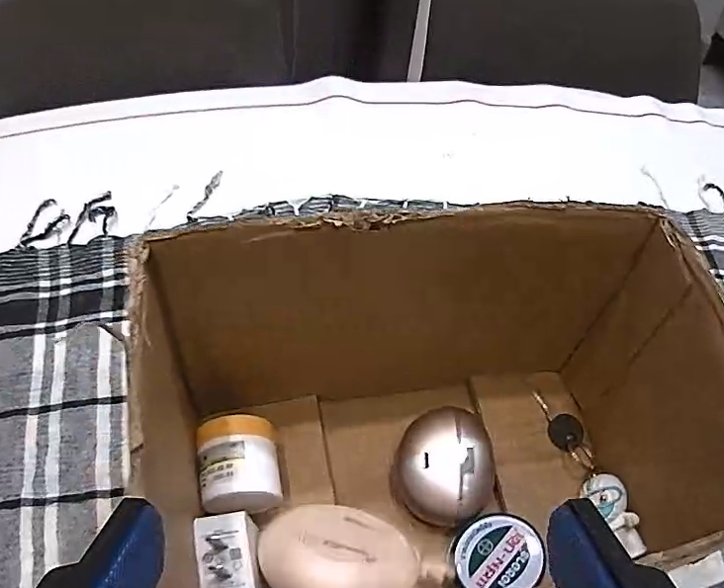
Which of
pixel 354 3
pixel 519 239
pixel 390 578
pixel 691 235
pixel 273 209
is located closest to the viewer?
pixel 390 578

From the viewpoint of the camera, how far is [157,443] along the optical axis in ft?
0.640

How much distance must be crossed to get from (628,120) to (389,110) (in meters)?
0.264

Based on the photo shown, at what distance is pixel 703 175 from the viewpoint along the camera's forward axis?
1.802 ft

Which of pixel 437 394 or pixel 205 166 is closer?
pixel 437 394

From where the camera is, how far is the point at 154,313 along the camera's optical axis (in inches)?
8.57

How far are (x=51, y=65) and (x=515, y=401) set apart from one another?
1.679 ft

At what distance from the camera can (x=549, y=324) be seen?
32.1 cm

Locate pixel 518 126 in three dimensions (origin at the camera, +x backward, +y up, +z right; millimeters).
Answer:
(-552, 162, 148)

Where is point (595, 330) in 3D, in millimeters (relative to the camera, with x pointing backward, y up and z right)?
(-325, -19, 132)

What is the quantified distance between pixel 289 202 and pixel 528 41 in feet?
1.199

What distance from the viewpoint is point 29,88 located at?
0.512 meters

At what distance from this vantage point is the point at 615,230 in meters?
0.265

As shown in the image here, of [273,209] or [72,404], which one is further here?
[273,209]

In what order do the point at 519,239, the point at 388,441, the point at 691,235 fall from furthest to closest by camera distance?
the point at 691,235 > the point at 388,441 > the point at 519,239

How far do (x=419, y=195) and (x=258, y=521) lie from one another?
0.287m

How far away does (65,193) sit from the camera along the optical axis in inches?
17.57

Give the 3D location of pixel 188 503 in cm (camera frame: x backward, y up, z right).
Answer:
(-23.9, -8.8, -7.4)

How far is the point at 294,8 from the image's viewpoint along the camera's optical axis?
1560 millimetres

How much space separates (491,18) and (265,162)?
1.040 ft

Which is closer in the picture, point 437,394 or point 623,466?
point 623,466

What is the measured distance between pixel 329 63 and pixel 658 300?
1.623 m

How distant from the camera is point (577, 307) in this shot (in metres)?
0.312
